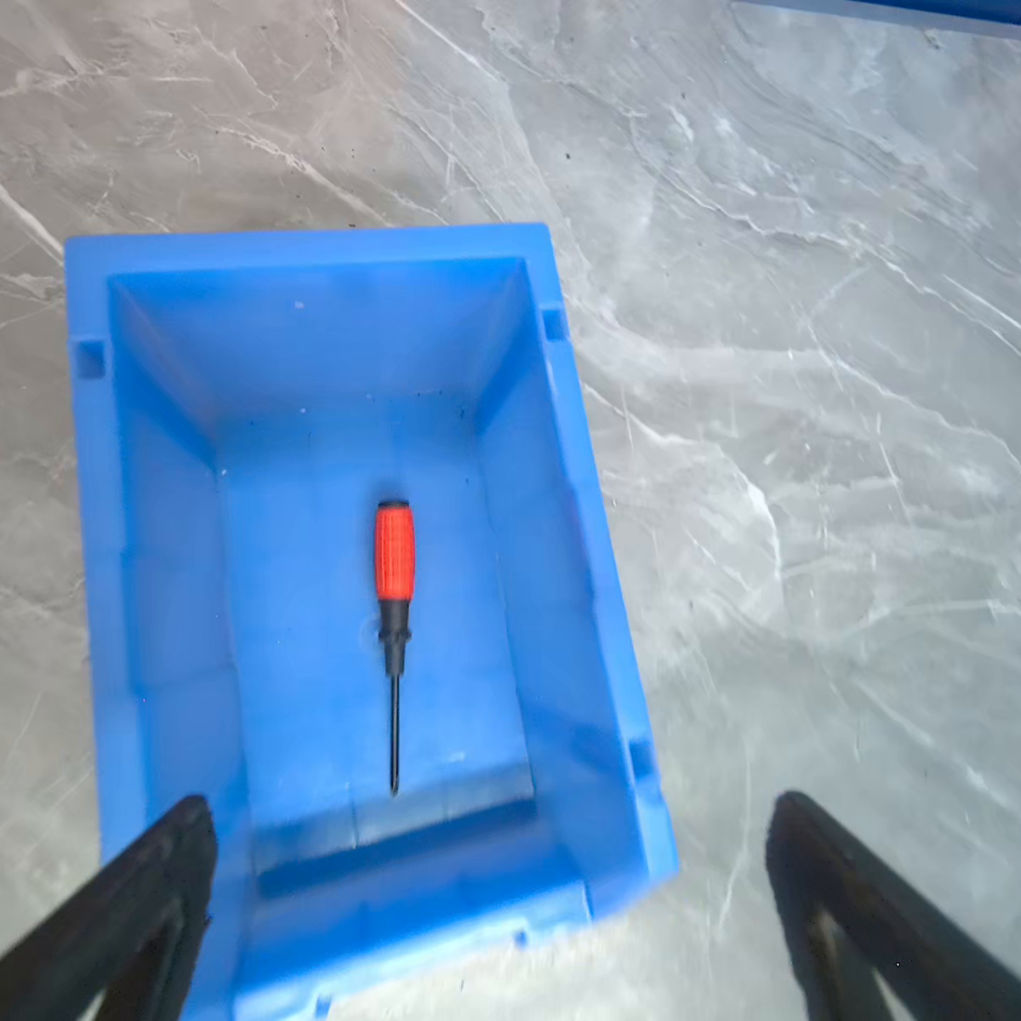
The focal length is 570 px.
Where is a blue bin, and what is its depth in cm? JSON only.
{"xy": [303, 377], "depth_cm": 25.2}
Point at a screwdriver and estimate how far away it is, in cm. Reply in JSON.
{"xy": [393, 522], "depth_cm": 26.1}
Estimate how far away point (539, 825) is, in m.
0.260
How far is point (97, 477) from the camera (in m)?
0.158
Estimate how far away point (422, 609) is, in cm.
27.8
